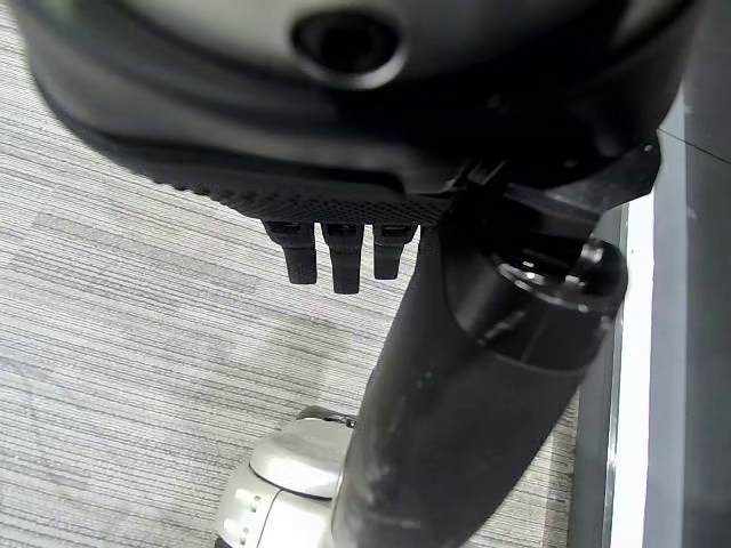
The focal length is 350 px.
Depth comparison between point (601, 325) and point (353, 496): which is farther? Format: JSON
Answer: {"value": "point (353, 496)"}
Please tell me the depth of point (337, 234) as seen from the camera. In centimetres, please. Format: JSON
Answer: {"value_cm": 11.9}
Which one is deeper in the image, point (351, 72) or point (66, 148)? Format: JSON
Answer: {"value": "point (66, 148)"}
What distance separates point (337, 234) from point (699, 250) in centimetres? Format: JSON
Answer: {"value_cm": 69.6}
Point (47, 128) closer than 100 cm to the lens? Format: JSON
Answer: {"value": true}
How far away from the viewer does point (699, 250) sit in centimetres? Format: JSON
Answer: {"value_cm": 56.9}
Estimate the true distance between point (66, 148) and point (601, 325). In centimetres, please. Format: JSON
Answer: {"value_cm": 78.8}
